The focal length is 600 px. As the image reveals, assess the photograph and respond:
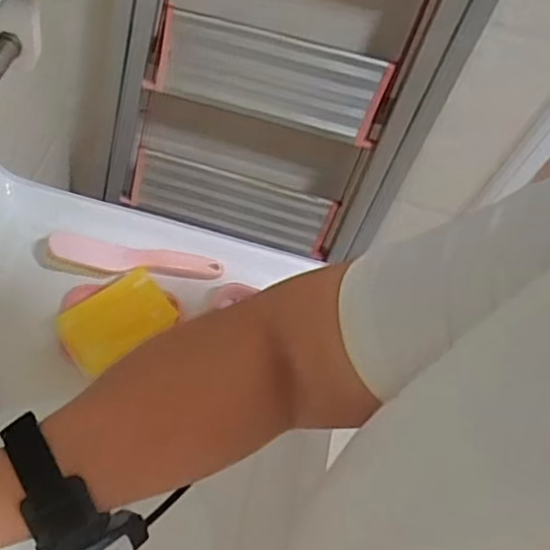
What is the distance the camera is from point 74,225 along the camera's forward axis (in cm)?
68.6

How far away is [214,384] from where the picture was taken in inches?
12.28

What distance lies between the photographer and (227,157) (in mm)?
1065

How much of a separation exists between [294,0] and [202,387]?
708 millimetres

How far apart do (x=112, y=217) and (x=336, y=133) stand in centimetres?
37.2

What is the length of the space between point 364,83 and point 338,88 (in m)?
0.033

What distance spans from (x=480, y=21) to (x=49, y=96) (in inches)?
24.18

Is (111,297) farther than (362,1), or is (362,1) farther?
(362,1)

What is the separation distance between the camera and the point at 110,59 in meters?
0.941

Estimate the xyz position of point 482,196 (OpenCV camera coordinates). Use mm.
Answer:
(288, -113, 1022)

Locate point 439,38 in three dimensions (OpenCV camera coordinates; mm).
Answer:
(180, -280, 815)

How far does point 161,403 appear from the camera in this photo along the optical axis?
1.001 ft

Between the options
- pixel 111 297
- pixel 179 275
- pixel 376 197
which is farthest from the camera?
pixel 376 197

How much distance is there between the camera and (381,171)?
0.960 metres

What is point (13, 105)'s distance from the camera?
940 mm

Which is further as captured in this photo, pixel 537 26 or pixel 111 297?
pixel 537 26

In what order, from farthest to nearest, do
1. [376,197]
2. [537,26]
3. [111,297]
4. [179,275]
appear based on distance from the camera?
[376,197]
[537,26]
[179,275]
[111,297]

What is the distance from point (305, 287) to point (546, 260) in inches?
4.96

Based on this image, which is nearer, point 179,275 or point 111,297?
point 111,297

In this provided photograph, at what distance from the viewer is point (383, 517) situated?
23.8 cm

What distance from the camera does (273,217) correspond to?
1053 mm

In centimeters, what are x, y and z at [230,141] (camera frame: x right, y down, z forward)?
(-8.7, -22.4, 106.0)

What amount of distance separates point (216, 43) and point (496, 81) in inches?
13.98
